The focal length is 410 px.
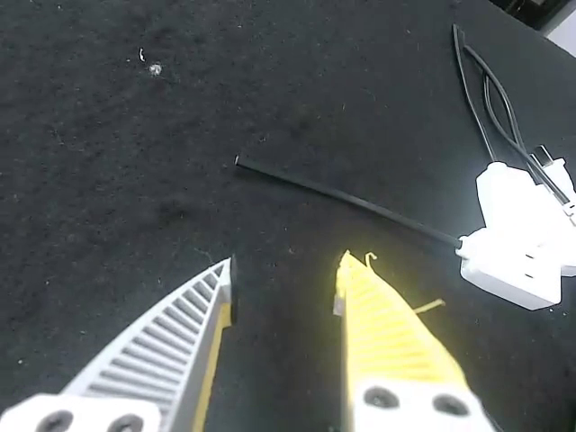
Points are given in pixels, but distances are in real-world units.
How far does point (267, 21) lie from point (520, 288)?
0.22 meters

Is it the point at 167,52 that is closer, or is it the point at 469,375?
the point at 469,375

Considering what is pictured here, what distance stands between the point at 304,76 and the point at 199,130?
0.269 ft

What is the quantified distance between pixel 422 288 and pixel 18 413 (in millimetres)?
189

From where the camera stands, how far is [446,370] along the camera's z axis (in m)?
0.08

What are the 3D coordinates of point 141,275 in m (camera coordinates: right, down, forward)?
(-0.058, 0.028, 0.175)

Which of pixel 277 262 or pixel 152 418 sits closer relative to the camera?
pixel 152 418

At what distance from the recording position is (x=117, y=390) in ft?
0.26

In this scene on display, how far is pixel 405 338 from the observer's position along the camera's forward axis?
0.10 metres

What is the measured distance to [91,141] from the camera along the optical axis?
19.5 centimetres

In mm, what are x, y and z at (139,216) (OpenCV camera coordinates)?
(-63, 3, 186)

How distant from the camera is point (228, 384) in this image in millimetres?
167

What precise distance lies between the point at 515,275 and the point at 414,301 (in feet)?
0.18

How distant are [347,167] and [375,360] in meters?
0.16

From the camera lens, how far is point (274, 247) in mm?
199

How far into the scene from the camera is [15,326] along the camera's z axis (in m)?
0.15

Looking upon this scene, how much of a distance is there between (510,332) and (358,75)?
0.18 m

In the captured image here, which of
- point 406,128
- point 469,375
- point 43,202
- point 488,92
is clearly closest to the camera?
point 43,202

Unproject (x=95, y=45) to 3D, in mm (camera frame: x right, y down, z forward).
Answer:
(-97, -88, 220)

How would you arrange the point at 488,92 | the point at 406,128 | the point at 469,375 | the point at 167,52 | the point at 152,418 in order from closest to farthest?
1. the point at 152,418
2. the point at 469,375
3. the point at 167,52
4. the point at 406,128
5. the point at 488,92

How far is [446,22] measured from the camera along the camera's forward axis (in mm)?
328

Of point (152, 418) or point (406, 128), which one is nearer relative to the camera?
point (152, 418)

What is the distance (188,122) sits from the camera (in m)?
0.22
